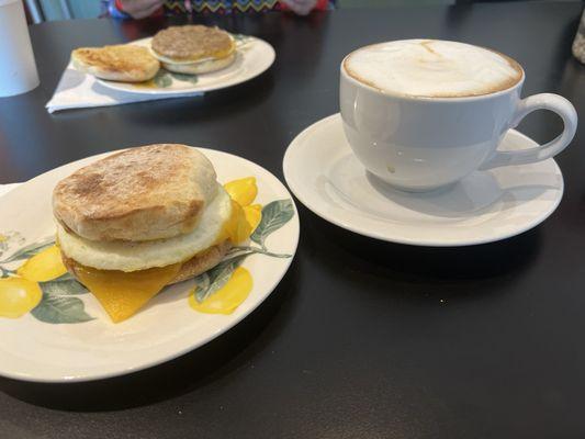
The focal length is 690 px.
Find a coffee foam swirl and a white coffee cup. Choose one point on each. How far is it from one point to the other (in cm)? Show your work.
Coffee foam swirl: pixel (434, 68), depth ≈ 39.5 cm
White coffee cup: pixel (439, 121), depth ≈ 37.1 cm
Offset across the image ≈ 3.4 cm
Depth offset = 39.5 - 37.1 = 2.4 cm
Straight-line distance = sqrt(offset across the image^2 + depth offset^2) = sqrt(3.4^2 + 2.4^2) = 4.2 cm
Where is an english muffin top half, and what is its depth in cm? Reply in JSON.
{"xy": [136, 194], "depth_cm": 34.4}
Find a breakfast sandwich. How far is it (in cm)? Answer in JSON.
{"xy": [143, 223], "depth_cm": 33.6}
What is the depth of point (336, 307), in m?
0.354
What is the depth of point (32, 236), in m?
0.385
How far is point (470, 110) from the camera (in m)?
0.368
